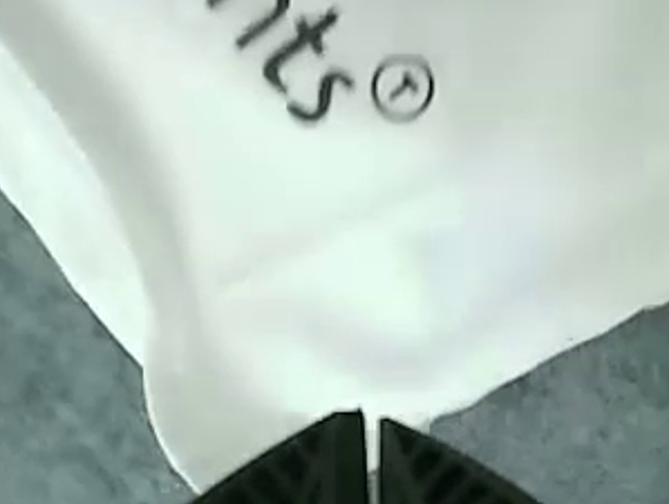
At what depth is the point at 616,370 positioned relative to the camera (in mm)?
215

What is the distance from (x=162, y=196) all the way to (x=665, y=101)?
10.4 centimetres

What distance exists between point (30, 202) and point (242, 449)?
0.07 meters

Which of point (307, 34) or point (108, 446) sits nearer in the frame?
point (307, 34)

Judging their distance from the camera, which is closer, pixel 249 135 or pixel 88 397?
pixel 249 135

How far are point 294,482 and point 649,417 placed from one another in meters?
0.13

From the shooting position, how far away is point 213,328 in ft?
0.73

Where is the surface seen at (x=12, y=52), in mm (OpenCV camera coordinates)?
(-63, -39, 206)

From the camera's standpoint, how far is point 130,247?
217 millimetres

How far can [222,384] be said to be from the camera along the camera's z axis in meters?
0.23

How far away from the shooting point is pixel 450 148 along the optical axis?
0.20 m

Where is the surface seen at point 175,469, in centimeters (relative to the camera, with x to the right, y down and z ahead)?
(-3.6, 5.0, 23.5)

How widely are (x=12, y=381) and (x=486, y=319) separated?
10.6cm

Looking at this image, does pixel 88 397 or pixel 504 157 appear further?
pixel 88 397

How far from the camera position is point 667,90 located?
0.19 m

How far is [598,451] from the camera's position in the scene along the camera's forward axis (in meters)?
0.22

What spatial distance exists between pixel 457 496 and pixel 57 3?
0.435 feet

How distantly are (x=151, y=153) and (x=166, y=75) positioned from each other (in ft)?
0.06

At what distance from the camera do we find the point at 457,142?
0.20 m

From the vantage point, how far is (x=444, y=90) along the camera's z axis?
19.8 cm

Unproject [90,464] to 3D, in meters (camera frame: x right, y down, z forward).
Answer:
(-0.056, 0.049, 0.237)
